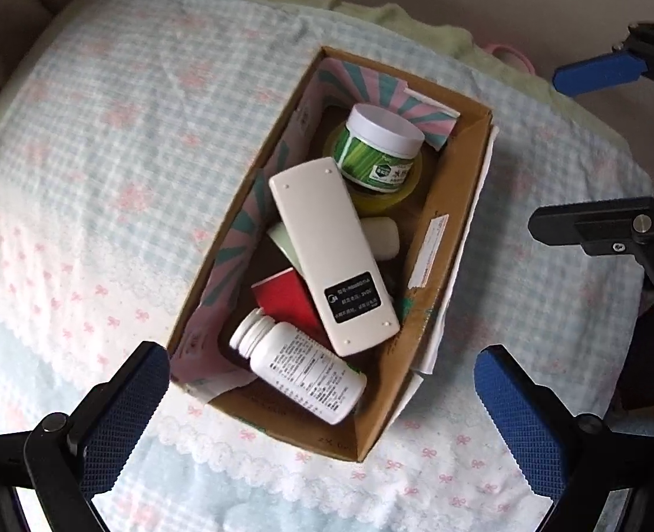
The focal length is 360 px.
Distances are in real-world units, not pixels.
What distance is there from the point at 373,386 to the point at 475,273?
0.514 feet

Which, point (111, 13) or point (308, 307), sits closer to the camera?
point (308, 307)

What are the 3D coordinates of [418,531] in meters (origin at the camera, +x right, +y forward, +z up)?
(0.101, 0.315, -0.297)

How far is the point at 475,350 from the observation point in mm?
342

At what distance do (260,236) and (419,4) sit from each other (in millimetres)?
514

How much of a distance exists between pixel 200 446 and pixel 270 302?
184 millimetres

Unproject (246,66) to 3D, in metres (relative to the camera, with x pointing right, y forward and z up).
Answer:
(-0.097, 0.382, 0.237)

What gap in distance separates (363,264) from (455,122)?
164 millimetres

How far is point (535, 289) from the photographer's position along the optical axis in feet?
1.13

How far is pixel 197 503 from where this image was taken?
1.071 feet

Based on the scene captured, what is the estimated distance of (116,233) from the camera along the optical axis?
14.19 inches

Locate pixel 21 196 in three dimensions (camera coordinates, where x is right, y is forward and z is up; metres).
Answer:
(-0.423, 0.364, 0.089)

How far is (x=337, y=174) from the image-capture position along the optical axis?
28.0 centimetres

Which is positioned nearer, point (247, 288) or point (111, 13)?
point (247, 288)

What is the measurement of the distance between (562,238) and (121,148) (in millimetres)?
442

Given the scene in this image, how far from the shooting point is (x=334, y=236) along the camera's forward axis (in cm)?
27.8

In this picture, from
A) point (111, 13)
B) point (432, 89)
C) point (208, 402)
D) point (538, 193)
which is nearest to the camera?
point (208, 402)

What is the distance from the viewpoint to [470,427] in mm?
332

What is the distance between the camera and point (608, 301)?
33.7 centimetres

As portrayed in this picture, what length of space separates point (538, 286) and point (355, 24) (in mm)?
383

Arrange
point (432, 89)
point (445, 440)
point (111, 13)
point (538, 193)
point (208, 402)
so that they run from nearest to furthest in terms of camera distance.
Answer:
point (208, 402) → point (432, 89) → point (445, 440) → point (538, 193) → point (111, 13)

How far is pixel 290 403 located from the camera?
0.31 meters

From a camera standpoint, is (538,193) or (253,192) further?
(538,193)
